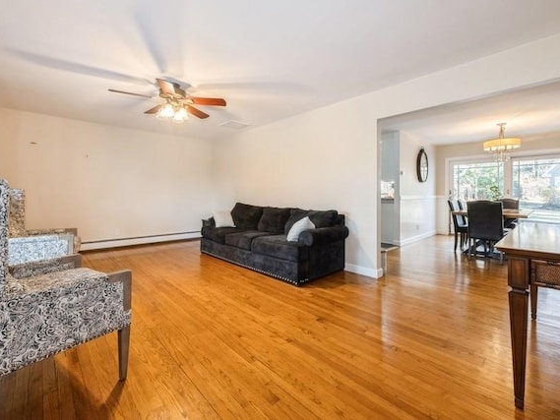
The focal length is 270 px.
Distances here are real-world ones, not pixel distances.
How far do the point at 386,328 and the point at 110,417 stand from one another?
2010mm

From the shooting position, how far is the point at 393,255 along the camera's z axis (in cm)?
497

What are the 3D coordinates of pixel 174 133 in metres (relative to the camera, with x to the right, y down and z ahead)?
(-2.40, -1.75, 6.10)

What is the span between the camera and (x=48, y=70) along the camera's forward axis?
2956mm

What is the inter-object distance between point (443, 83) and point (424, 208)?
4.54 m

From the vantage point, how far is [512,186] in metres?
6.28

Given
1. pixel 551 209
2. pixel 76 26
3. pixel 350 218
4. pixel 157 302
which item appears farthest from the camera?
pixel 551 209

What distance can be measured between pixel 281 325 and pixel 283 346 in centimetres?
34

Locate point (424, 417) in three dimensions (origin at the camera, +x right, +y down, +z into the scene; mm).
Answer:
(739, 1061, 1375)

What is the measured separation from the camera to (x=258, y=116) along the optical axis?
15.5 feet

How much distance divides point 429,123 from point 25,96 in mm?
6597

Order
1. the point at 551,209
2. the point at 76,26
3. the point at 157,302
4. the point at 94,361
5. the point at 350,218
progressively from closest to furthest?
the point at 94,361 < the point at 76,26 < the point at 157,302 < the point at 350,218 < the point at 551,209

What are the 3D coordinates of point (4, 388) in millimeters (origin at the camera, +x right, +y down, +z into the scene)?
(-1632, 1055, 1579)

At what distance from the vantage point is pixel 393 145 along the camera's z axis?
5.80 m

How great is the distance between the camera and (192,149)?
6.62 metres

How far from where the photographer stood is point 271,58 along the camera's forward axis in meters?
2.72

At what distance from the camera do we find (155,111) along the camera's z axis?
11.5ft

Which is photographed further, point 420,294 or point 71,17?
point 420,294

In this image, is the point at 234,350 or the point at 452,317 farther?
the point at 452,317

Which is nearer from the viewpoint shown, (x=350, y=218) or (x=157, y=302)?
(x=157, y=302)

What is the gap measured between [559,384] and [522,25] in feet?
8.66

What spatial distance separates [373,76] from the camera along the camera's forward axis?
3.11 meters

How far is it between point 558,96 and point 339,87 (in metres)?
3.08
